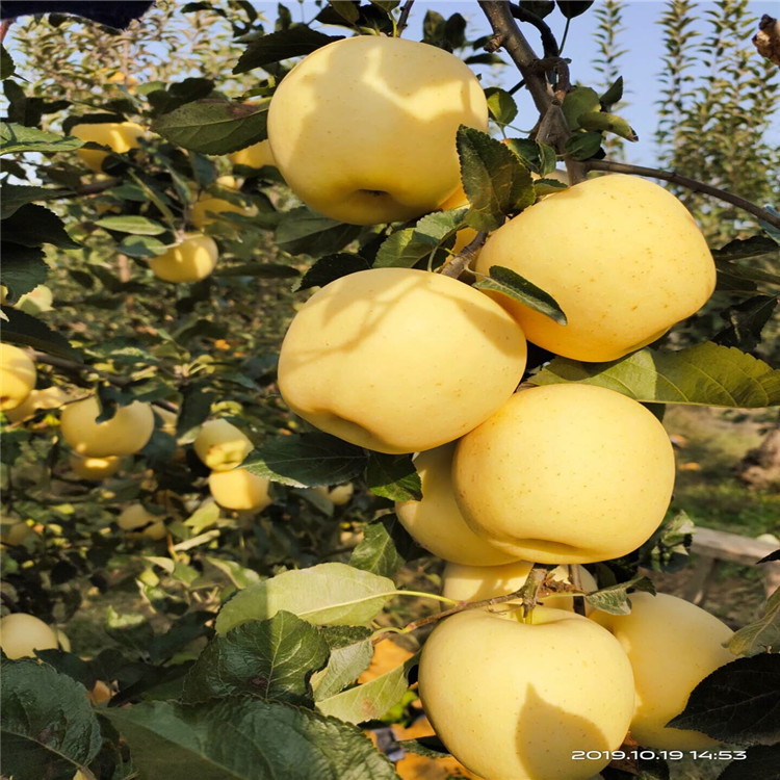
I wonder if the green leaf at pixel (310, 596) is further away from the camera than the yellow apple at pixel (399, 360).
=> Yes
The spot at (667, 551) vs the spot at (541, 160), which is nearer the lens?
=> The spot at (541, 160)
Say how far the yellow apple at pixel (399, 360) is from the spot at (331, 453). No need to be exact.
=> 10 cm
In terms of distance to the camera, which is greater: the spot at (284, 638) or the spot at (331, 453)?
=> The spot at (331, 453)
